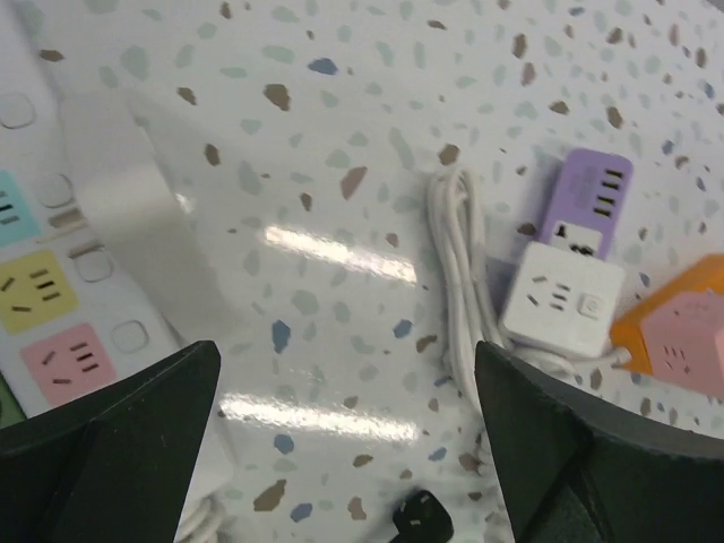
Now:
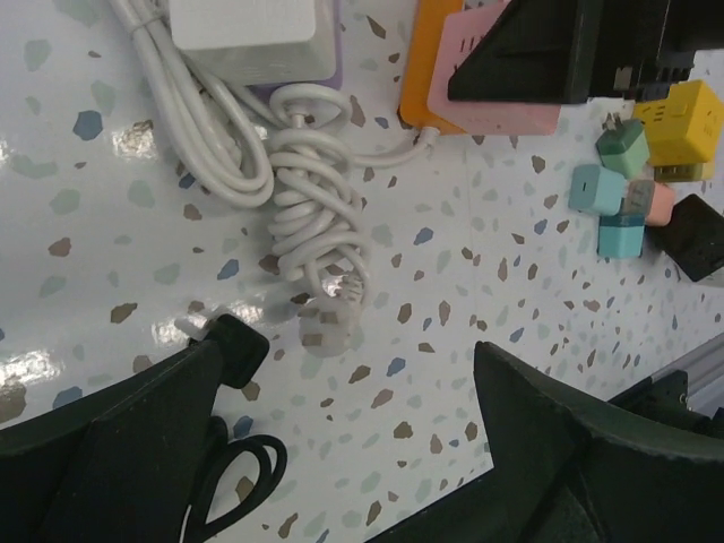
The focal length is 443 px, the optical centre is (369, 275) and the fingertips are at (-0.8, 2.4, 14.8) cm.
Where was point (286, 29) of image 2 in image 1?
[583, 346]
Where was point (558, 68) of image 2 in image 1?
out of view
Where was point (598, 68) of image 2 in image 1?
out of view
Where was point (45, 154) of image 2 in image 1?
[371, 339]
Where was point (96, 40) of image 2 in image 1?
[429, 280]
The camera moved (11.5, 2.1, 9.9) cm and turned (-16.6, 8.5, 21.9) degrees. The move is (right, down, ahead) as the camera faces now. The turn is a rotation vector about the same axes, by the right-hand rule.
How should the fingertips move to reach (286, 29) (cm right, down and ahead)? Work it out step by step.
In image 1: (583, 346)
Lens distortion: small
Corrected for the turn = (583, 346) rotated by (16.6, -8.5, -21.9) degrees = (498, 149)
Parallax in x = 498 - 286 = 212 px
Pixels from centre = 498 - 369 = 129 px
Depth = (focal length * move right - pixels from centre * move ahead) / parallax = (443 * 11.5 - 129 * 9.9) / 212 = (5094.5 - 1277.1) / 212 = 3817.4 / 212 = 18.0 cm
Right of the camera = (x - centre x) * depth / focal length = (286 - 369) * 18.0 / 443 = -3.4 cm
Down from the camera = (y - centre y) * depth / focal length = (29 - 275) * 18.0 / 443 = -10.0 cm
From the fingertips = (right, down, depth) - fingertips = (-3.4, -10.0, 18.0) - (-0.8, 2.4, 14.8) = (-2.6, -12.4, 3.2) cm
Between the fingers? no
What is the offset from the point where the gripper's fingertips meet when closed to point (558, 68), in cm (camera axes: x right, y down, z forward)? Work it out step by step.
In image 1: out of view, so can't triangulate
Depth by eye ≈ 20.2 cm
Right of the camera ≈ 8.7 cm
Down from the camera ≈ -9.6 cm
From the fingertips = (right, down, depth) - fingertips = (8.7, -9.6, 20.2) - (-0.8, 2.4, 14.8) = (9.5, -12.0, 5.4) cm
Between the fingers? no
